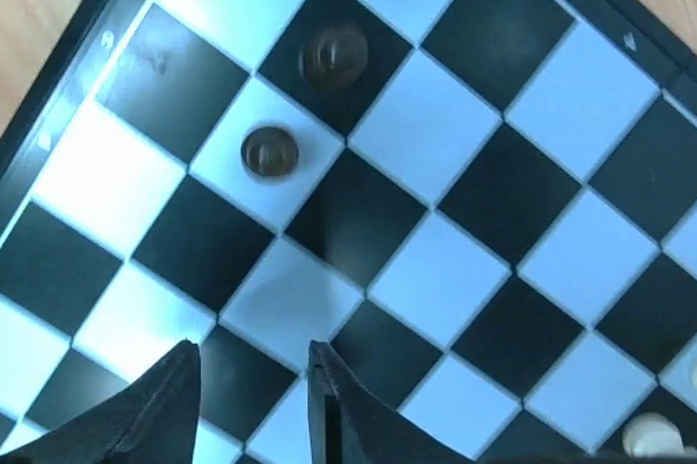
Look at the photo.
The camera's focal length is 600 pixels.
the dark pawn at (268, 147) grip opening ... 1.5cm
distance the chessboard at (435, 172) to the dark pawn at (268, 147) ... 4.9cm
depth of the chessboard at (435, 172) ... 16.9cm
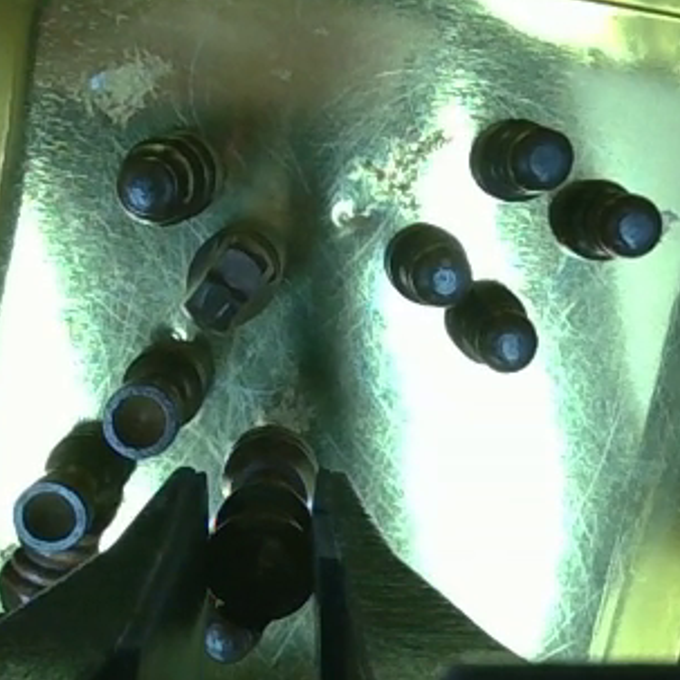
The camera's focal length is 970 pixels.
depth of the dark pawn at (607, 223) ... 16.7cm
